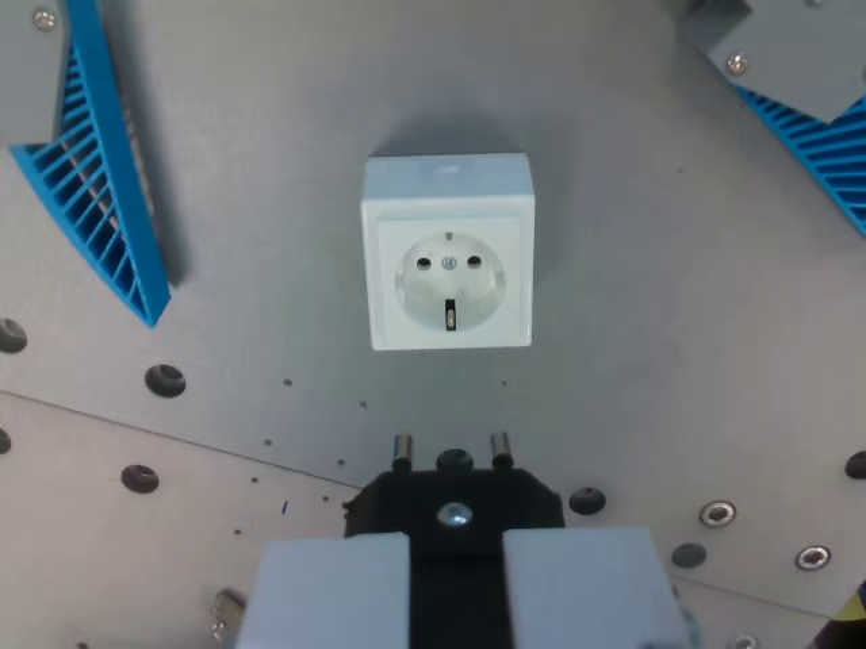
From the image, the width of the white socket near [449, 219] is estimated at 0.059 m.
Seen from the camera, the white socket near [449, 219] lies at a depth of 0.285 m.
